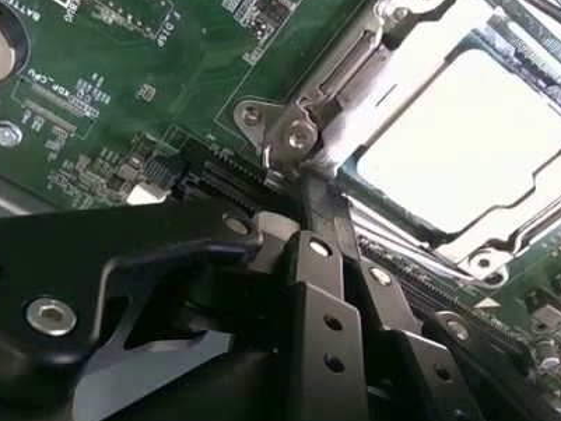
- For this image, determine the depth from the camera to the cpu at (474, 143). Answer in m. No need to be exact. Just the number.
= 0.14
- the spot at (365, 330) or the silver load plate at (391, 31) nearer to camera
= spot at (365, 330)
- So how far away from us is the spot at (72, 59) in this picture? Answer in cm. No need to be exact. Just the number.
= 15
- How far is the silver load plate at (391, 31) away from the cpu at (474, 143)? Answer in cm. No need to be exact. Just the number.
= 4
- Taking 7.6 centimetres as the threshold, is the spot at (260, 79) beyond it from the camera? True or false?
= true
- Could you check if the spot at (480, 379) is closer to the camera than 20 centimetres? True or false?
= true
